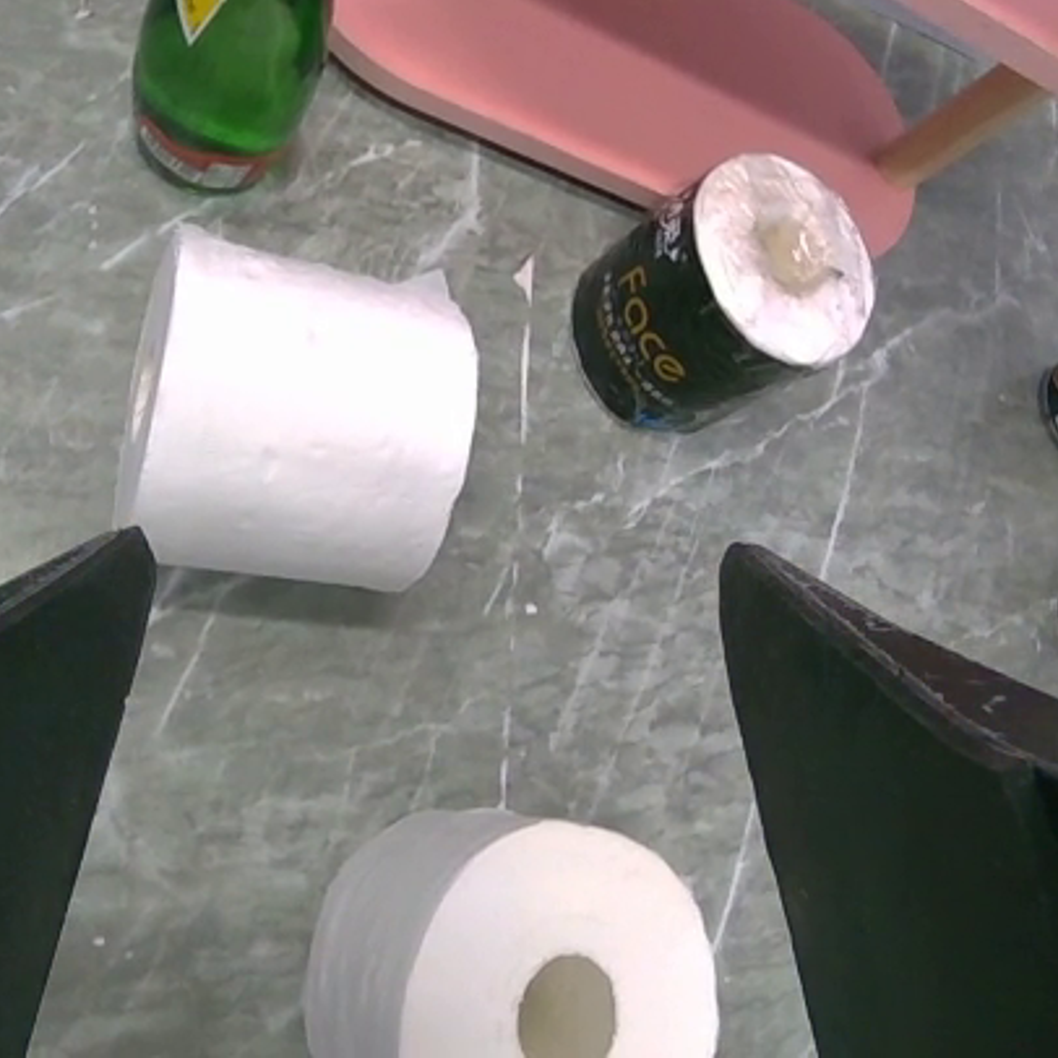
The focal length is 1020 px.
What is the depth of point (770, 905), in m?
0.46
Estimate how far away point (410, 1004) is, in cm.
28.4
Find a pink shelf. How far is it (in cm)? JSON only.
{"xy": [631, 27], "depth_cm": 54.6}
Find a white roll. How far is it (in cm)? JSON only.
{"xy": [306, 446], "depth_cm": 31.6}
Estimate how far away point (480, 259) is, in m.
0.49
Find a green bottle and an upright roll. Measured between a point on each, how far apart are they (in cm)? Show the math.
Green bottle: pixel (246, 27), depth ≈ 35.0 cm
Upright roll: pixel (514, 983), depth ≈ 29.7 cm
Gap in the image plane ≈ 31.4 cm
Depth gap = 35.0 - 29.7 = 5.3 cm
Distance = sqrt(gap in the image plane^2 + depth gap^2) = sqrt(31.4^2 + 5.3^2) = 31.8 cm
